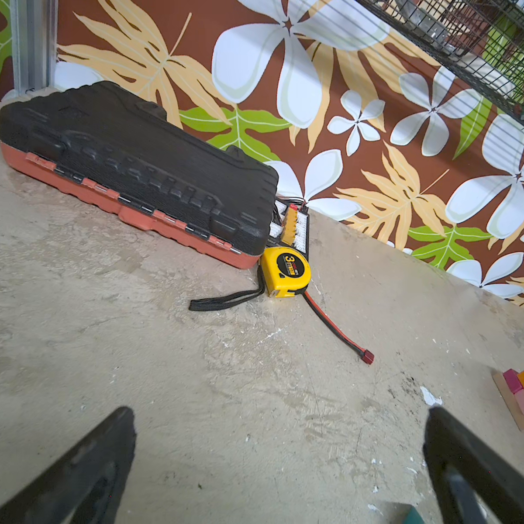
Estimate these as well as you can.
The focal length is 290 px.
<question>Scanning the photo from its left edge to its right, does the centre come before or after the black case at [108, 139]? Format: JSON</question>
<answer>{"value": "after"}</answer>
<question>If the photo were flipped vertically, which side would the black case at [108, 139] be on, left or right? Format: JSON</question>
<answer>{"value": "left"}</answer>
